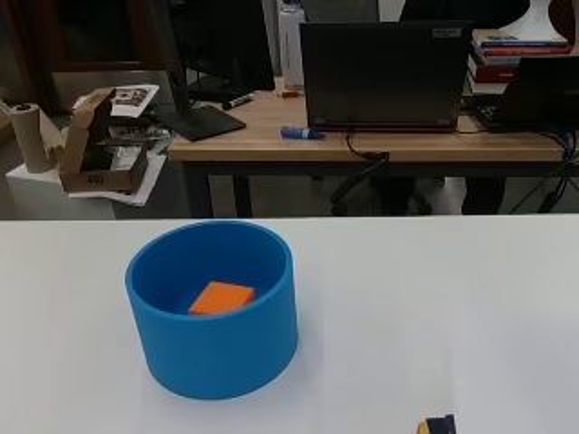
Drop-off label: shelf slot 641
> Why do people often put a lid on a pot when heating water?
A lid keeps the heat in, so the water boils sooner.
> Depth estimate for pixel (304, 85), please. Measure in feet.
4 ft
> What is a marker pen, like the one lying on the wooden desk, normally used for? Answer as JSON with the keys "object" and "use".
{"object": "marker pen", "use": "writing or drawing"}
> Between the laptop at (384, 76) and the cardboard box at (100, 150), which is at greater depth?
the cardboard box
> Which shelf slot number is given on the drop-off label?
The drop-off label gives shelf slot 641.
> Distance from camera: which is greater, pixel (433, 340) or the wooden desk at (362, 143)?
the wooden desk at (362, 143)
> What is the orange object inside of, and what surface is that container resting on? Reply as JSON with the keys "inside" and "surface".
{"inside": "round blue container", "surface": "white tabletop"}
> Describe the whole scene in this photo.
The foreground is a plain white table holding a round blue container with an orange object in it. Behind it is a wooden desk with dark screens, a marker and some cables, along with a stack of books on the right. An open cardboard box and some papers sit off to the left.
